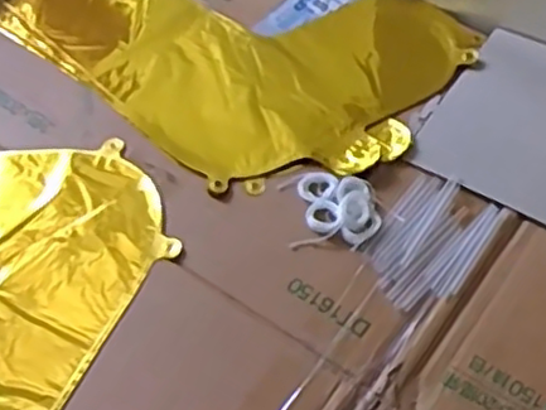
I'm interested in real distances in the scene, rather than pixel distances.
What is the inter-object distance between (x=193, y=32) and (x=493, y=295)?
34.3 cm

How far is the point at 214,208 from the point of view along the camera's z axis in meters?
0.61

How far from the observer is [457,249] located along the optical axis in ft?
1.87

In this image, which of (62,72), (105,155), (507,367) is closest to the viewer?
(507,367)

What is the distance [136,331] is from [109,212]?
102 millimetres

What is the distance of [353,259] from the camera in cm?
57.0

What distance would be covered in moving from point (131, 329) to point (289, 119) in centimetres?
21.1

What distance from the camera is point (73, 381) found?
0.54 metres

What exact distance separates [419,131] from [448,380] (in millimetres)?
208

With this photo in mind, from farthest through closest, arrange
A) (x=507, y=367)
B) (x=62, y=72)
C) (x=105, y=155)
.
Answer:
1. (x=62, y=72)
2. (x=105, y=155)
3. (x=507, y=367)

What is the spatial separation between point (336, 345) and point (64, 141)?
0.28 meters

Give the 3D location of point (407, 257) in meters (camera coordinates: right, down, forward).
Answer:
(0.096, 0.038, 0.568)

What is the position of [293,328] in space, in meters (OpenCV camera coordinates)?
(0.014, 0.085, 0.546)

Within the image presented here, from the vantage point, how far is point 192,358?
539mm

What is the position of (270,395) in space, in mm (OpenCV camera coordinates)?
(-2, 125, 517)

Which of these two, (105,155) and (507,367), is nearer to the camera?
(507,367)

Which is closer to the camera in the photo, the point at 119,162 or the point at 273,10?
the point at 119,162

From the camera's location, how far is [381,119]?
64.2cm

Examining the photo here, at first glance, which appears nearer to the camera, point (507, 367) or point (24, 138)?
point (507, 367)

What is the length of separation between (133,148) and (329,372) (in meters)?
0.25

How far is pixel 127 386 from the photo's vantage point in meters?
0.53

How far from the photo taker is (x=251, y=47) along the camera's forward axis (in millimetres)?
696

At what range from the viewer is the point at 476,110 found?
0.65m
